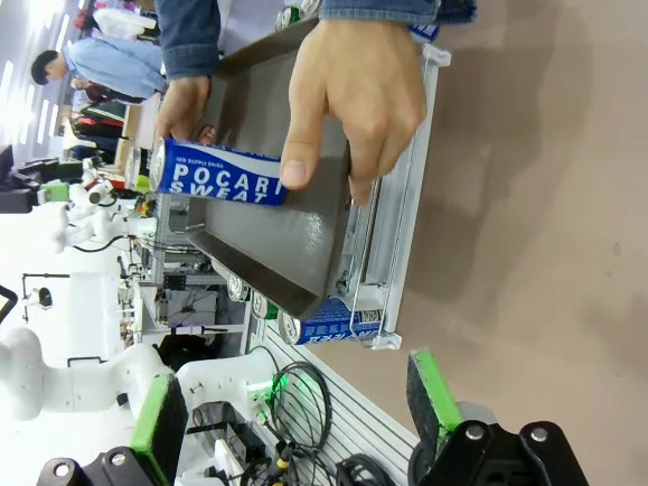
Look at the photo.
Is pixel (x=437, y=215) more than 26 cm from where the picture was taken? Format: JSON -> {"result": true}
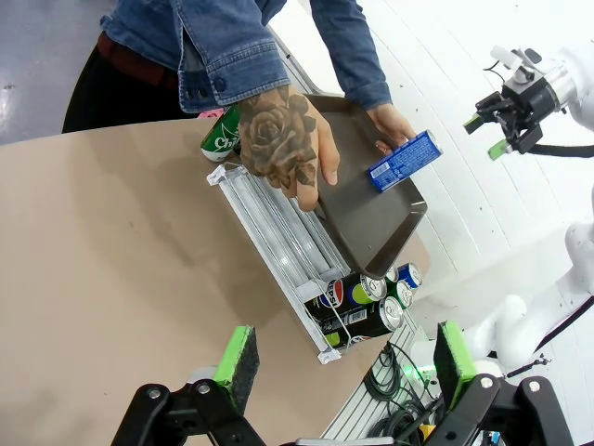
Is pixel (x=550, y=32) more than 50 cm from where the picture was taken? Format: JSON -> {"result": true}
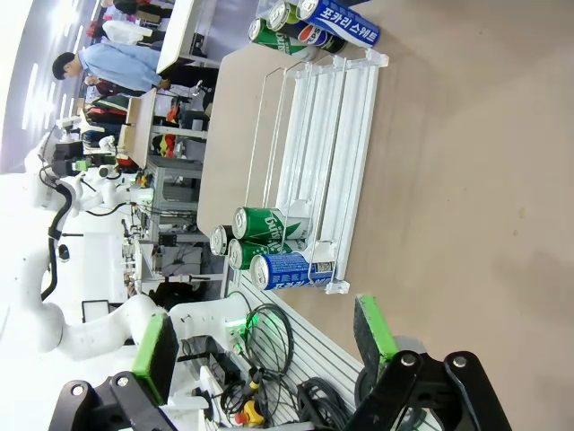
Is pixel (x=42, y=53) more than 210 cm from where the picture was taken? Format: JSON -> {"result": true}
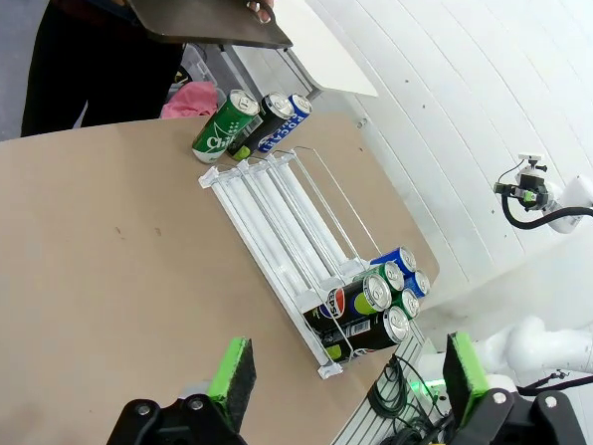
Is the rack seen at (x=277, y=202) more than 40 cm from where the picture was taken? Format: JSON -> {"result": true}
